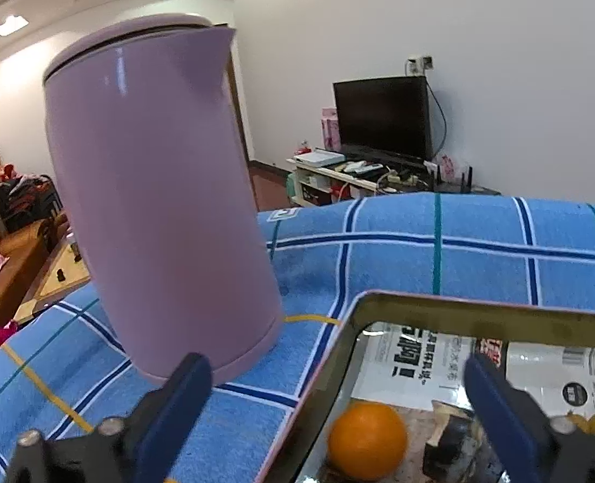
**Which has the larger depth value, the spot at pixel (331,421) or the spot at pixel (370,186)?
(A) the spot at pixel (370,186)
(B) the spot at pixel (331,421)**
A

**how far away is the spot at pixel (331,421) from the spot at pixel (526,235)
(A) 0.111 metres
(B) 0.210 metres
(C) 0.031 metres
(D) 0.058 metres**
B

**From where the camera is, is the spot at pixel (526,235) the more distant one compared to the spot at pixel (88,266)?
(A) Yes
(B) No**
A

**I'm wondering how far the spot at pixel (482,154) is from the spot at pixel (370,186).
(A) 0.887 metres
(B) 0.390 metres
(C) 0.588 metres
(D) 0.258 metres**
C

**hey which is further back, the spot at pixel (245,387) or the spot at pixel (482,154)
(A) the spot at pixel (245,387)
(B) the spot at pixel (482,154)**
B

